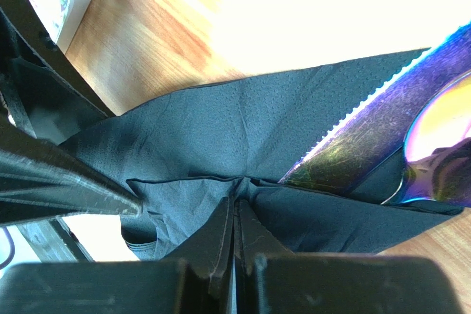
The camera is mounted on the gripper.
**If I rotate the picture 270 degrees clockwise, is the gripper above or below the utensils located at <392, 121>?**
below

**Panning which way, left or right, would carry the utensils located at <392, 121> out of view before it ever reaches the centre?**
left

